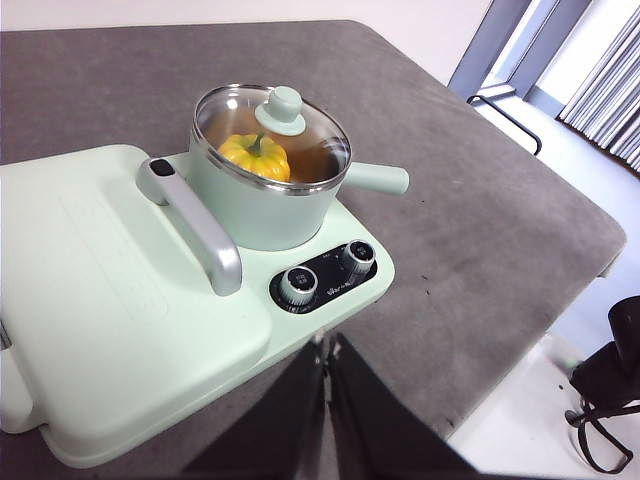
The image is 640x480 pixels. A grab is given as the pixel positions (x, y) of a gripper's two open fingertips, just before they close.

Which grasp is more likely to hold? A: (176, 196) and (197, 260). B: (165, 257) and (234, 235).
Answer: B

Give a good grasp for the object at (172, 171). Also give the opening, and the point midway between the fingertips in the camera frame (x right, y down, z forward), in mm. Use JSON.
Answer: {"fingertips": [[140, 221], [230, 232]], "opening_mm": 73, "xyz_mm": [-120, -11, 387]}

